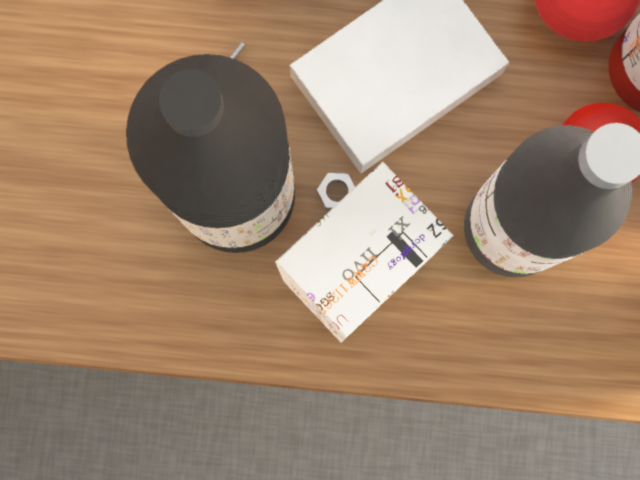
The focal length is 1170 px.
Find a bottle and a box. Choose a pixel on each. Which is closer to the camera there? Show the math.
Bottle: pixel (214, 150), depth ~ 59.5 cm
Box: pixel (362, 251), depth ~ 70.1 cm
Comparison: 59.5 < 70.1
Answer: bottle
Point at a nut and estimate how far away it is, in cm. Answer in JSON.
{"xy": [330, 180], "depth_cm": 85.9}
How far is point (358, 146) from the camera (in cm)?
84.0
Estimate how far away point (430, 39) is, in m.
0.848
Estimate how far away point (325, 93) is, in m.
0.844
